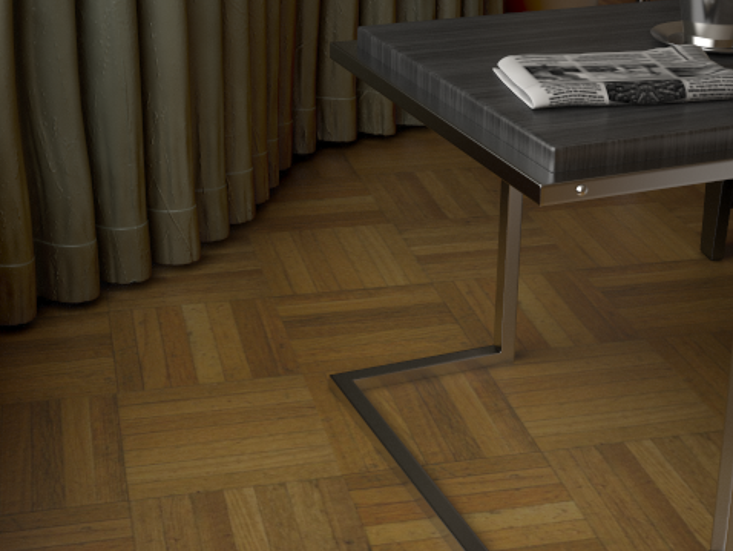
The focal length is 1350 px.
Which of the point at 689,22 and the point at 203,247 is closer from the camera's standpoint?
the point at 689,22

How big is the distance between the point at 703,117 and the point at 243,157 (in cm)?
115

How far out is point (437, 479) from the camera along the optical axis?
1.70 m

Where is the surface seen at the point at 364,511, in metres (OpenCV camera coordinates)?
(0.00, 0.28, 1.63)

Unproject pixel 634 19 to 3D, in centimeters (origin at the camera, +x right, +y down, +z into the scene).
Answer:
(34, -33, 172)

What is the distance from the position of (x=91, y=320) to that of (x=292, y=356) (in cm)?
33

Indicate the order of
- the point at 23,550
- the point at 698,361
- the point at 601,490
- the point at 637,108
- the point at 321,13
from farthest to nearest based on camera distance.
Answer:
1. the point at 321,13
2. the point at 698,361
3. the point at 601,490
4. the point at 23,550
5. the point at 637,108

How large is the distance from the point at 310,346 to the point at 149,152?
421 millimetres

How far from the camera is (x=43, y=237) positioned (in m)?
2.06

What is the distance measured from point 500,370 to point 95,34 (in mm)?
776

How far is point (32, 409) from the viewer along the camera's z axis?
1839mm

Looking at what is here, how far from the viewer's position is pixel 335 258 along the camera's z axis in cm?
231

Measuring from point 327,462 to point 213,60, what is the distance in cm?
77

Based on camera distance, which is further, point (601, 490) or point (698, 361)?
point (698, 361)

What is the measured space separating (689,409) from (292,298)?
647 millimetres

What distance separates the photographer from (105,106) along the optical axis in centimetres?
204

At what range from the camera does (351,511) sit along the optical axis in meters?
1.63

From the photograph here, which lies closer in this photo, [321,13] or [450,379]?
[450,379]

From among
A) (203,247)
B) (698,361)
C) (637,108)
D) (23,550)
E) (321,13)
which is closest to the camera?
(637,108)

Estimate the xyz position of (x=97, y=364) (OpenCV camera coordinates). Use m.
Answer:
(-0.38, 0.13, 1.96)

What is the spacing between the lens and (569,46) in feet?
5.22

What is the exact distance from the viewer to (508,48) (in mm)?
1582

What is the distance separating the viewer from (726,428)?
4.83 feet
